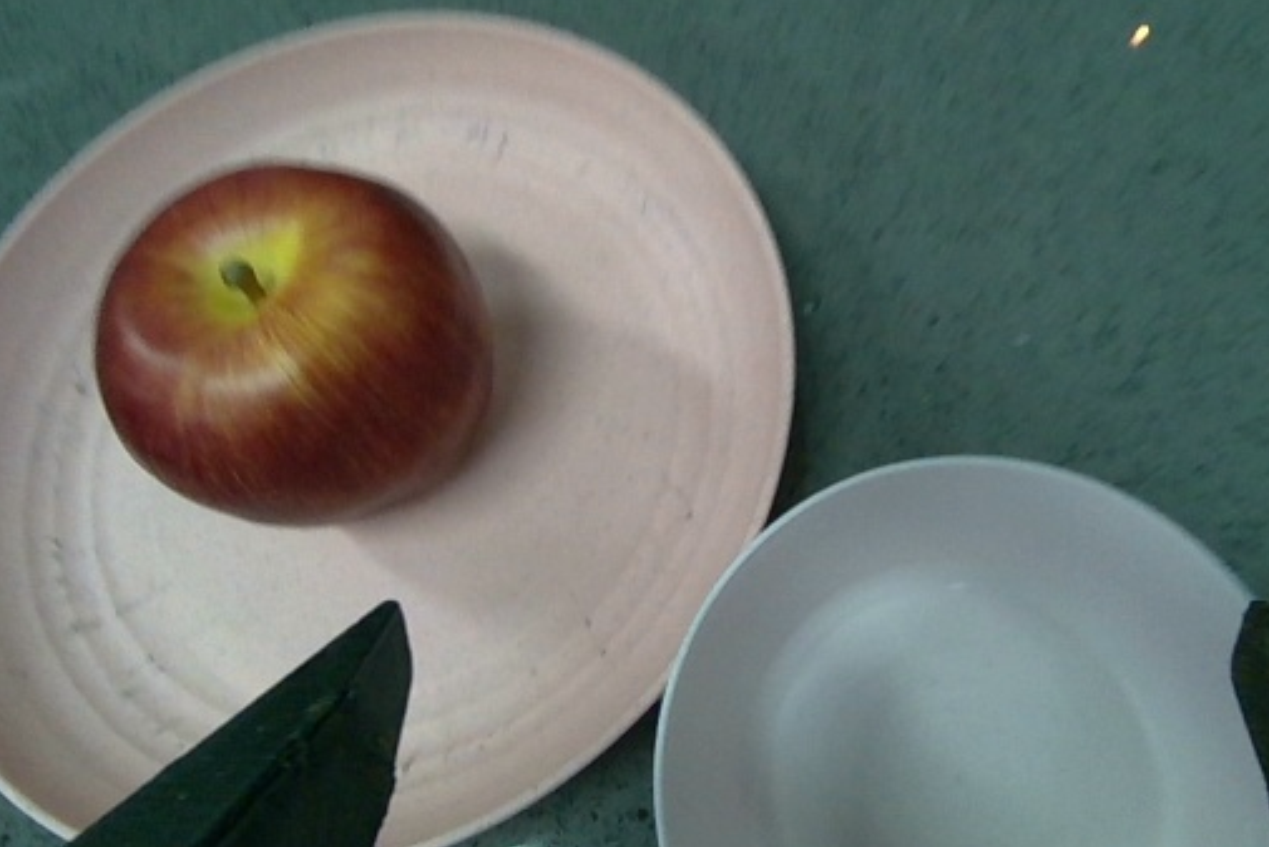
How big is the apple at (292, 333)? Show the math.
True span ≈ 7.4 cm
Endpoints: (292, 167), (292, 524)
Span in pixels = 524 - 167 = 357 px
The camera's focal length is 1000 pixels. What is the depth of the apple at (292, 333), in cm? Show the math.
Depth = focal length * true span / span in pixels = 1000 * 7.4 / 357 = 20.7 cm
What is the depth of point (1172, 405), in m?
0.252
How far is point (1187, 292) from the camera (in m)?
0.263
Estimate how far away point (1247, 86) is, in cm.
28.6
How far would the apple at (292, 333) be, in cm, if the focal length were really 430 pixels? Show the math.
Depth = focal length * true span / span in pixels = 430 * 7.4 / 357 = 8.9 cm
